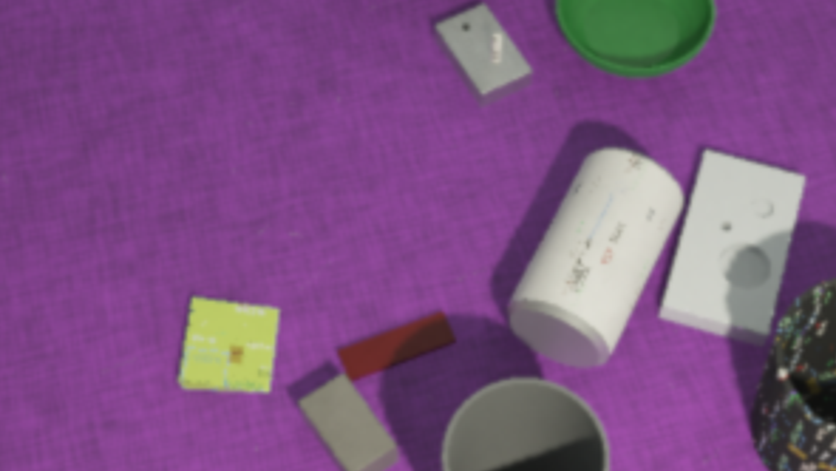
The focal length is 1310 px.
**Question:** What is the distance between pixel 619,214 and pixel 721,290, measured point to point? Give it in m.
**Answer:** 0.09 metres.

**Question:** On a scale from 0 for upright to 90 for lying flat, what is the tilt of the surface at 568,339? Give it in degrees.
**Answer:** 1 degree.

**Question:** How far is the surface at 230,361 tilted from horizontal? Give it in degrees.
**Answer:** 12 degrees.

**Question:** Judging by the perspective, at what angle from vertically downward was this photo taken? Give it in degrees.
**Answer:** 29 degrees.

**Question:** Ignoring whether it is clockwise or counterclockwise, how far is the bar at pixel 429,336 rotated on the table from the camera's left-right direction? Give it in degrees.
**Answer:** 22 degrees.

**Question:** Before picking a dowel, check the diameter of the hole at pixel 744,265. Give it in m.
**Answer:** 0.03 metres.

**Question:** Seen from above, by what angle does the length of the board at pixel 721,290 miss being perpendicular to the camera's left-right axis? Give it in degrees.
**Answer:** 21 degrees.

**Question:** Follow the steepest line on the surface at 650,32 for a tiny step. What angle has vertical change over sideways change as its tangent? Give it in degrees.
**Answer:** 0 degrees.

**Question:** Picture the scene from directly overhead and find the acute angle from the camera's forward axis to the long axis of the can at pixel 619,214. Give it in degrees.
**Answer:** 30 degrees.

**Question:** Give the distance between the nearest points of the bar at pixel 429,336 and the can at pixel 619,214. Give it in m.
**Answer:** 0.04 metres.

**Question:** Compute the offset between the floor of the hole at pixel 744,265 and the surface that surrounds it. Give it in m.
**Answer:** 0.01 metres.

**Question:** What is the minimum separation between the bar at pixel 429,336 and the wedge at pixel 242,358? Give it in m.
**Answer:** 0.04 metres.

